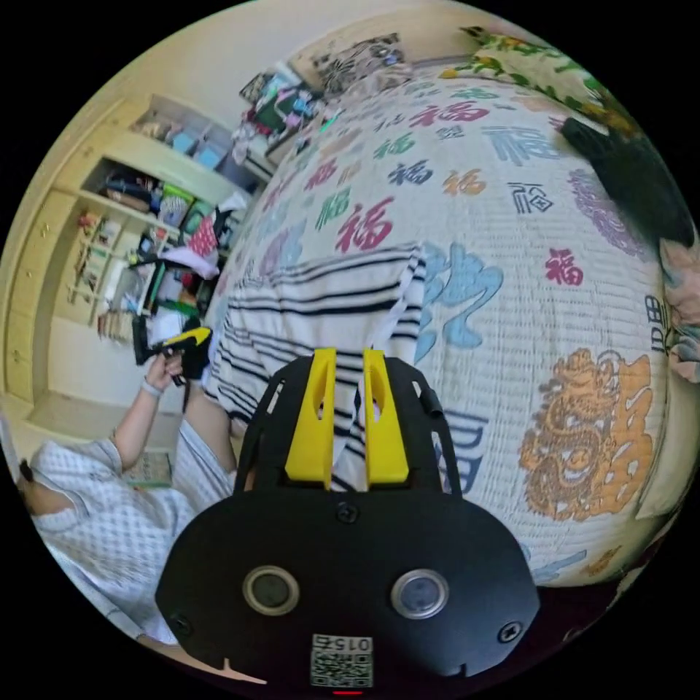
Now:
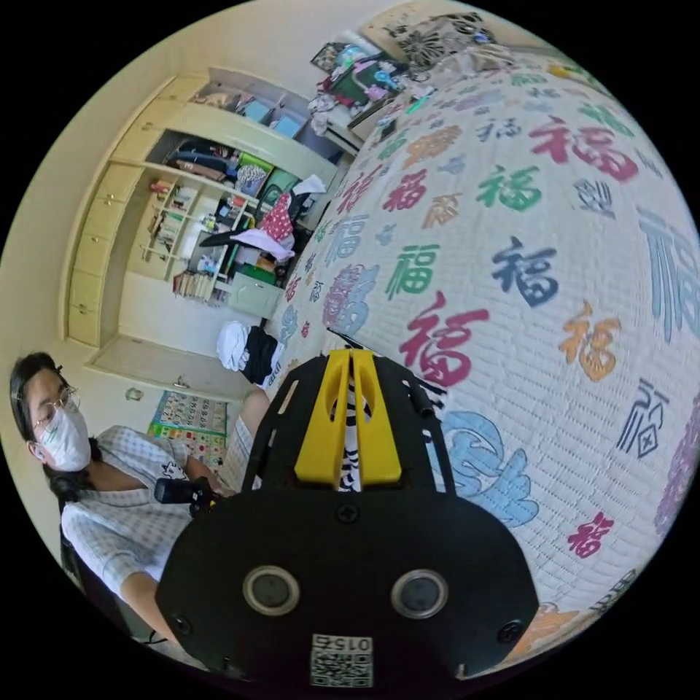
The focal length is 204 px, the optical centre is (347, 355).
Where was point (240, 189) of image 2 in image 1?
[163, 220]
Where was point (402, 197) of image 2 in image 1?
[319, 178]
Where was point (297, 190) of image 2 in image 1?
[221, 207]
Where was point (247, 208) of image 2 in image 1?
[169, 239]
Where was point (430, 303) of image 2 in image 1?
[351, 212]
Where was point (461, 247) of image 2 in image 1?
[367, 181]
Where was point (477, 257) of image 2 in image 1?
[378, 180]
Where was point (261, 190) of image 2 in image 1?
[182, 221]
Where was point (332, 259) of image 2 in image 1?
[262, 237]
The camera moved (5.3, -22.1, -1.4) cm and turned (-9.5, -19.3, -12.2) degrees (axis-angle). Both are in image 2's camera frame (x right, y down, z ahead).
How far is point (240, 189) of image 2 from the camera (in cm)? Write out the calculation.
Same point in image 1: (163, 220)
Lens distortion: too large to triangulate
Estimated depth ≈ 157.1 cm
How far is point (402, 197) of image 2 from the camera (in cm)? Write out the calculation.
Same point in image 1: (319, 178)
Lens distortion: too large to triangulate
Estimated depth ≈ 37.1 cm
